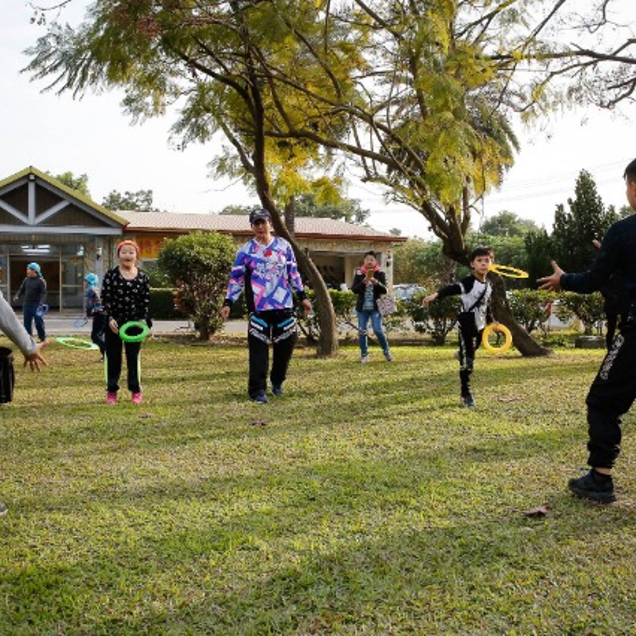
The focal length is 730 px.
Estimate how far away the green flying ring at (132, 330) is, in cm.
754.9
